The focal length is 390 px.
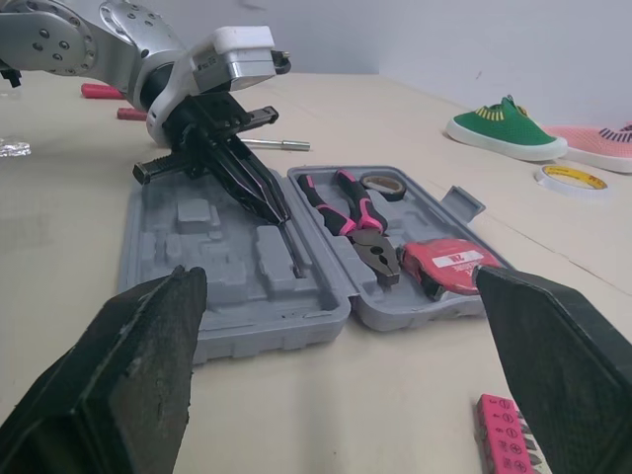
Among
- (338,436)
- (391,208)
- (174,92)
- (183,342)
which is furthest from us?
(391,208)

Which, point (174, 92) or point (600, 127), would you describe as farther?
point (600, 127)

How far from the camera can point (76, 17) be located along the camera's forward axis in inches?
10.59

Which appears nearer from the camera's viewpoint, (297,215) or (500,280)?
(500,280)

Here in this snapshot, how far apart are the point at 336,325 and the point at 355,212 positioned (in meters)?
0.13

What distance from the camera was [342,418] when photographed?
184mm

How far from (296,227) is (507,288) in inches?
8.00

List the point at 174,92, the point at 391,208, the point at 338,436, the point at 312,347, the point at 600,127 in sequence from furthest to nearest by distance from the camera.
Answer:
the point at 600,127
the point at 391,208
the point at 174,92
the point at 312,347
the point at 338,436

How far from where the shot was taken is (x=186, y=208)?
278mm

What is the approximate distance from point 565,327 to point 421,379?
155mm

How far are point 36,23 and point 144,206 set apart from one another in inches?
5.55

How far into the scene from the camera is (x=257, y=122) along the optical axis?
0.967 feet

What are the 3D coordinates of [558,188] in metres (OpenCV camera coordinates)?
(0.297, -0.061, 0.477)

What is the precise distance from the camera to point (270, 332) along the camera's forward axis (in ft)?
0.64

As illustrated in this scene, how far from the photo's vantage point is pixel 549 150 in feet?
1.83

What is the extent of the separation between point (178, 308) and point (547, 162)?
0.64 m

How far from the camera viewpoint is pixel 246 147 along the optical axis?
0.29 meters

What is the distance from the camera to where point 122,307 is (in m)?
0.07

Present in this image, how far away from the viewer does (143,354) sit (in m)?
0.06

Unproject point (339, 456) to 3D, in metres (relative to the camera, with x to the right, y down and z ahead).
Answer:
(0.009, 0.096, 0.168)

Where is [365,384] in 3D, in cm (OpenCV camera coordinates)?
(2.5, 7.6, 20.1)

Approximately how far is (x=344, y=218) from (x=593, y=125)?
0.58 meters

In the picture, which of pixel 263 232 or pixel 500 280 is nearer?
pixel 500 280
